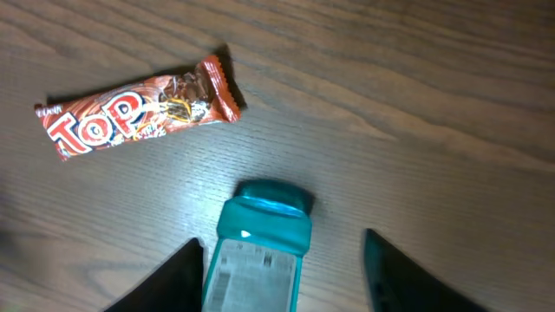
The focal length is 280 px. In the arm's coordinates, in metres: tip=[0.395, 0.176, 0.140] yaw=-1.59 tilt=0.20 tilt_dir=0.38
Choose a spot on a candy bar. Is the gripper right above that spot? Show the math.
Candy bar: pixel (170, 103)
Going straight down, the gripper lands at: (289, 153)
Offset right in the picture ~ -0.092 m
Offset up in the picture ~ 0.043 m
Picture right, in the arm's axes = (cos(yaw), sin(yaw)) = (cos(-1.59), sin(-1.59)) = (-0.019, -1.000)
Picture up, in the arm's axes = (-sin(yaw), cos(yaw)) = (1.000, -0.019)
Move = offset right * picture right + offset up * picture up = -0.092 * (-0.019, -1.000) + 0.043 * (1.000, -0.019) = (0.045, 0.091) m
Goal = tip + move = (0.395, 0.176) + (0.045, 0.091) = (0.440, 0.267) m
Distance to move = sqrt(0.045**2 + 0.091**2) = 0.102 m
Lined up (within 0.02 m)? 0.102 >= 0.02, so no
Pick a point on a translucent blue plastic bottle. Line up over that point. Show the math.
Translucent blue plastic bottle: pixel (264, 224)
Going straight down, the gripper lands at: (289, 153)
Offset right in the picture ~ -0.017 m
Offset up in the picture ~ -0.048 m
Picture right, in the arm's axes = (cos(yaw), sin(yaw)) = (cos(-1.59), sin(-1.59)) = (-0.019, -1.000)
Picture up, in the arm's axes = (-sin(yaw), cos(yaw)) = (1.000, -0.019)
Move = offset right * picture right + offset up * picture up = -0.017 * (-0.019, -1.000) + (-0.048) * (1.000, -0.019) = (-0.048, 0.018) m
Goal = tip + move = (0.395, 0.176) + (-0.048, 0.018) = (0.347, 0.194) m
Distance to move = sqrt((-0.048)**2 + 0.018**2) = 0.051 m
Lined up before the move (within 0.02 m)? 0.051 >= 0.02, so no
